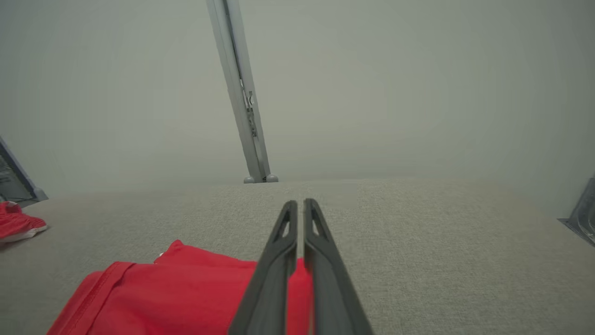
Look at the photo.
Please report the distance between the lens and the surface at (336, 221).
The surface at (336, 221) sits about 0.312 meters away.
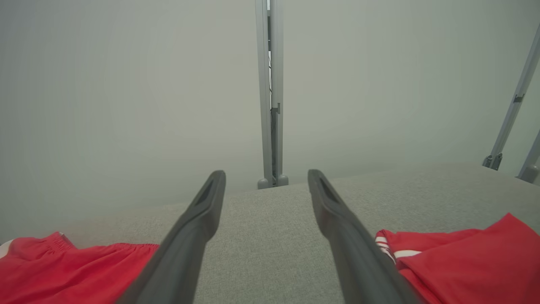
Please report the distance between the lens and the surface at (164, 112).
The surface at (164, 112) sits about 0.596 meters away.
